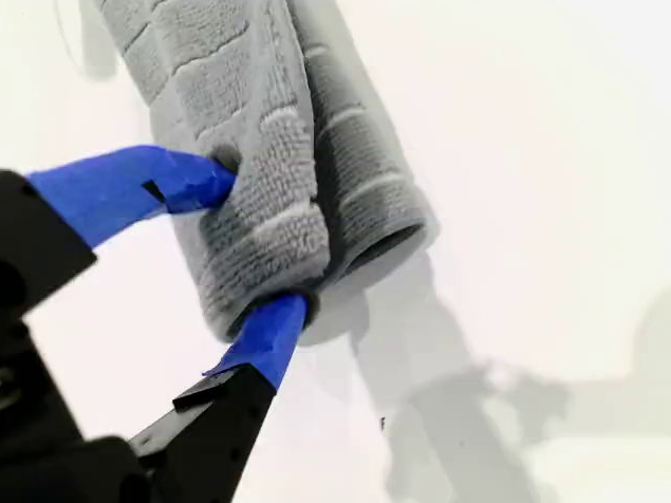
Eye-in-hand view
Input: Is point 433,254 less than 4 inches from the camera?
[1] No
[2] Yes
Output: 1
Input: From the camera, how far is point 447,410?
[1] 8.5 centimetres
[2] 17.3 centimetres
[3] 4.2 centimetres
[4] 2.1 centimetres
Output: 2
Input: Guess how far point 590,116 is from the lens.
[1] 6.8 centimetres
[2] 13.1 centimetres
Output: 2
